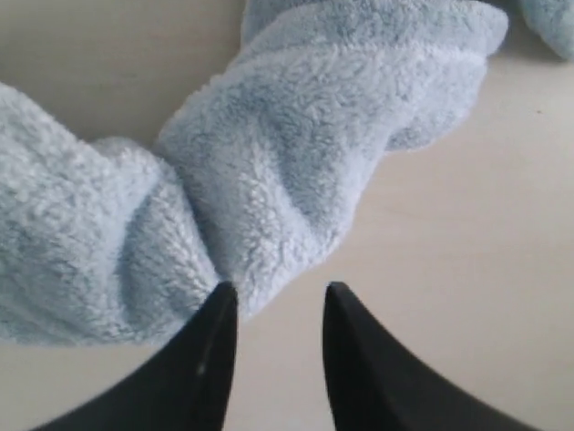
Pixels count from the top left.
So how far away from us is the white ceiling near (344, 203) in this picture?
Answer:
I can't see the white ceiling here.
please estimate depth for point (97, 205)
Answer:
141 mm.
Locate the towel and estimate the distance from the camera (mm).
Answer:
(295, 151), 156 mm
